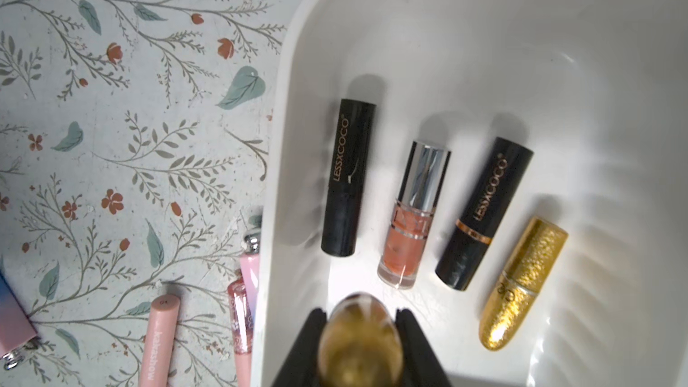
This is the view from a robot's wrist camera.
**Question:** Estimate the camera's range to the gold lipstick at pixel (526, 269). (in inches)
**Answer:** approximately 6.4 inches

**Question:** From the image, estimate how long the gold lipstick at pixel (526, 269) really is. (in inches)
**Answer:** approximately 2.9 inches

